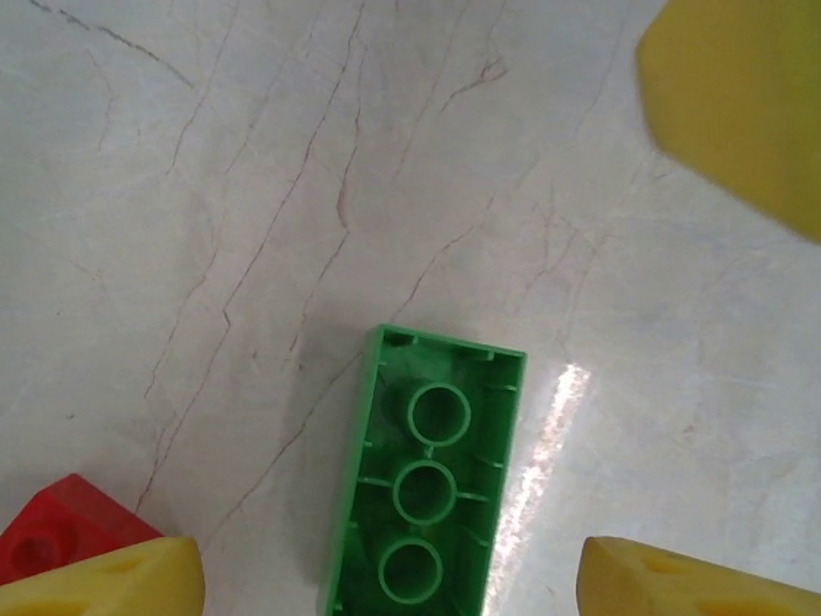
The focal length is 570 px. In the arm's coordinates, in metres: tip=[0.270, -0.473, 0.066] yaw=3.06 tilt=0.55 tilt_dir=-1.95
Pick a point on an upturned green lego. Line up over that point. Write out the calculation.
Upturned green lego: pixel (425, 488)
Where the gripper would land: (368, 531)
Gap right in the picture ~ 0.013 m
Gap up in the picture ~ 0.008 m
Picture right, in the arm's axes = (cos(yaw), sin(yaw)) = (cos(3.06), sin(3.06)) = (-0.997, 0.082)
Picture up, in the arm's axes = (-sin(yaw), cos(yaw)) = (-0.082, -0.997)
Move = gap right * picture right + gap up * picture up = 0.013 * (-0.997, 0.082) + 0.008 * (-0.082, -0.997) = (-0.014, -0.007) m
Goal = tip + move = (0.270, -0.473) + (-0.014, -0.007) = (0.256, -0.480) m
Distance to move = sqrt((-0.014)**2 + (-0.007)**2) = 0.016 m
Lined up before the move (within 0.02 m)? 0.016 < 0.02, so yes
